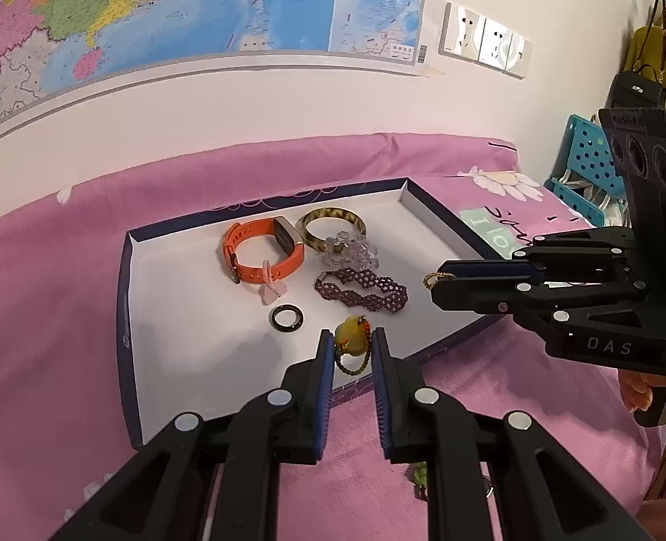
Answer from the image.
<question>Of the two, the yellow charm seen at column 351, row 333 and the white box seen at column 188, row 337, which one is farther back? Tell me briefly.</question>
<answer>the white box</answer>
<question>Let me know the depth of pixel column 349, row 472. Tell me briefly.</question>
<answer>0.136 meters, roughly.</answer>
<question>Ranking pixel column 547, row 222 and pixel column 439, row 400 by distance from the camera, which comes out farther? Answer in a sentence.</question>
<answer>Pixel column 547, row 222 lies farther out.</answer>
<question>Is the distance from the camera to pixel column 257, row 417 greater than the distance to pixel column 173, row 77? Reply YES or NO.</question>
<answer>NO</answer>
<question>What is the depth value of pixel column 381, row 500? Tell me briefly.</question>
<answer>Depth: 0.124 meters.</answer>
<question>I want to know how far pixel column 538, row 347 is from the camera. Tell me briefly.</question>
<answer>Looks like 0.200 meters.</answer>
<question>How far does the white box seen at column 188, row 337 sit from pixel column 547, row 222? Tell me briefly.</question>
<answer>About 0.423 meters apart.</answer>
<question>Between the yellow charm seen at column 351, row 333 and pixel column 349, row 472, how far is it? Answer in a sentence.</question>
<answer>The distance is about 0.083 meters.</answer>
